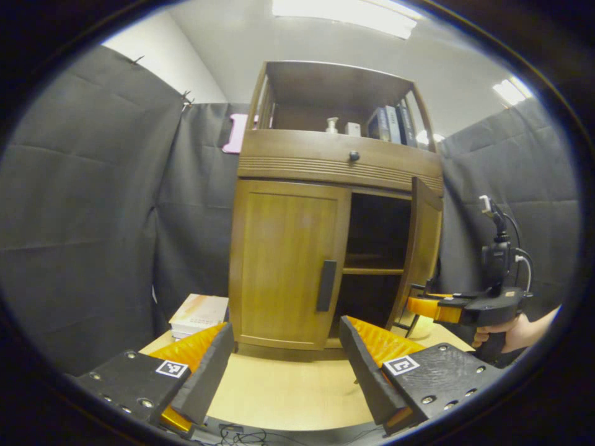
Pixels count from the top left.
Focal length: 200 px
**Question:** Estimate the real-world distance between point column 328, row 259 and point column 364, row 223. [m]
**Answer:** Around 0.403 meters

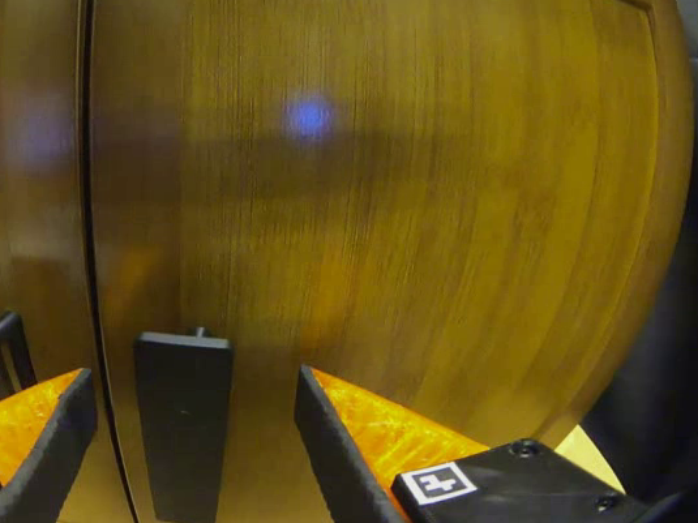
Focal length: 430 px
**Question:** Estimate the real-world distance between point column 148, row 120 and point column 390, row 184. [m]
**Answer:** Around 0.082 meters

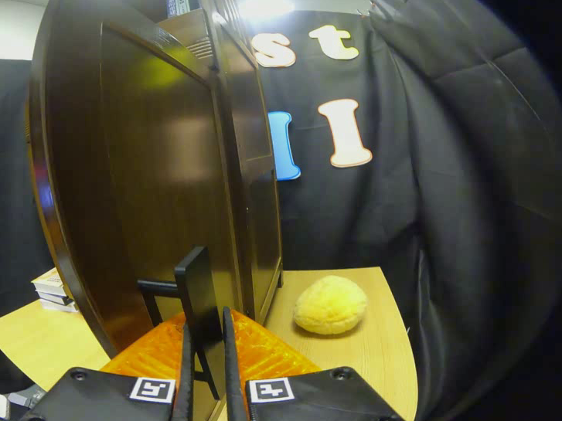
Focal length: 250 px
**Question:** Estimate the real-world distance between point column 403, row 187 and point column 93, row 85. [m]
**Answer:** Around 1.042 meters

